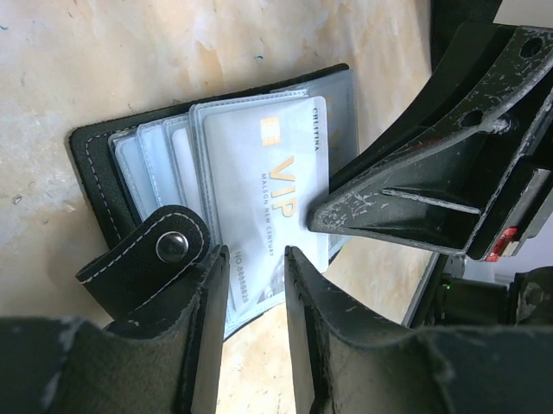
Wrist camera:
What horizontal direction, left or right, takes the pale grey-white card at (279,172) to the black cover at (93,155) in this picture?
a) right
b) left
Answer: b
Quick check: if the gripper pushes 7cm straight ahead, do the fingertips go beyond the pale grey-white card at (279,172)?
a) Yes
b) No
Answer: a
